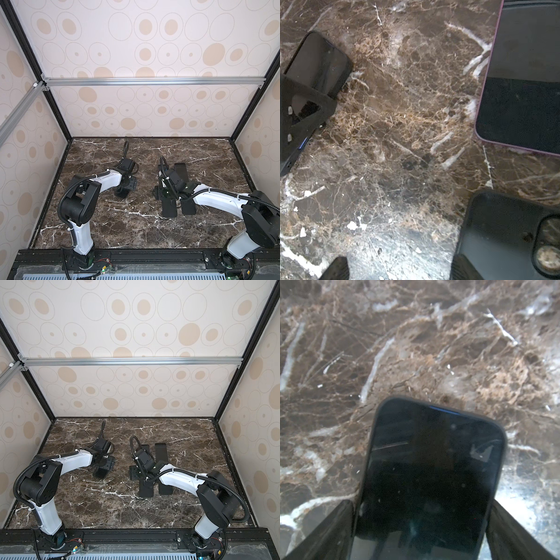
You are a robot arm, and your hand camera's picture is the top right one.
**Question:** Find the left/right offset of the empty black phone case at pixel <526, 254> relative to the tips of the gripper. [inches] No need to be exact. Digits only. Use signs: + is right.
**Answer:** 4

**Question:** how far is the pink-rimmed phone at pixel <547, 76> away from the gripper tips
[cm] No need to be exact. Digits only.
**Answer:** 15

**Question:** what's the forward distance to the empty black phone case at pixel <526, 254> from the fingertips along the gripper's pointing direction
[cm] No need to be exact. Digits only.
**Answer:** 3

